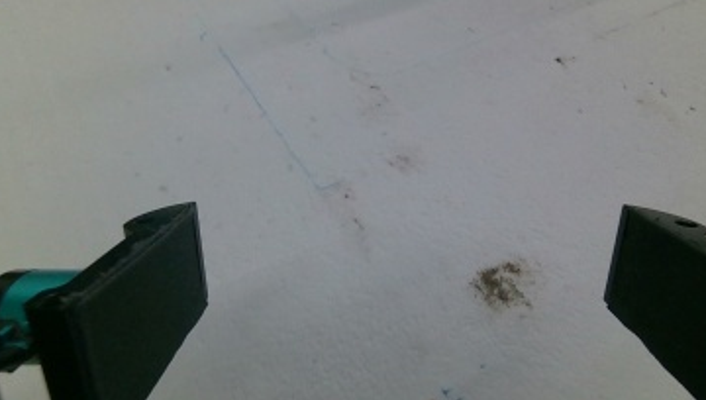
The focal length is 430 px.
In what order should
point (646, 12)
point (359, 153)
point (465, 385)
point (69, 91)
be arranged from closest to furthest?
point (465, 385) → point (359, 153) → point (69, 91) → point (646, 12)

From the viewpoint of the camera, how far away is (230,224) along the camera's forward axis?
0.187 m

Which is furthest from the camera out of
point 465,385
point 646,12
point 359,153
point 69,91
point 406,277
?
point 646,12

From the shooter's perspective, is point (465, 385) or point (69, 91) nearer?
point (465, 385)

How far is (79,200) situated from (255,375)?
0.118 metres

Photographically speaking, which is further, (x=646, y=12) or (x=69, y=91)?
(x=646, y=12)

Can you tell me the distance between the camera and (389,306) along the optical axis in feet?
0.540

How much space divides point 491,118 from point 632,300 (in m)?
0.154

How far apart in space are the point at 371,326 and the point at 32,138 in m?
0.197

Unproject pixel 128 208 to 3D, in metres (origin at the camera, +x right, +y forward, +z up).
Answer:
(-0.100, 0.192, -0.004)

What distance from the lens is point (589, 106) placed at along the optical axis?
233mm

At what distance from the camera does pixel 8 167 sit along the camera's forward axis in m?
0.207

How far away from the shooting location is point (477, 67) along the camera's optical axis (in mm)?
254

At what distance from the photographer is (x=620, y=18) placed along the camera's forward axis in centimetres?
28.8

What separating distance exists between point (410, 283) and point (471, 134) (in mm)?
92

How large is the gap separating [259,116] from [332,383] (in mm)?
141

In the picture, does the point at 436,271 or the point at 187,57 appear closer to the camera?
the point at 436,271

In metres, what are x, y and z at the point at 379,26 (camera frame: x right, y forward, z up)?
(0.018, 0.280, 0.115)

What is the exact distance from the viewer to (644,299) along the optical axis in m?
0.085

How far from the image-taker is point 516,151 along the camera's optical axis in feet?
0.699

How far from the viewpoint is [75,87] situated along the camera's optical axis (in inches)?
9.57

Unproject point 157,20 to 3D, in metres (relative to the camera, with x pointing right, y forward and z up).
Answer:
(-0.129, 0.283, 0.119)

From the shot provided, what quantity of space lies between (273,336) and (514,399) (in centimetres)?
8.8
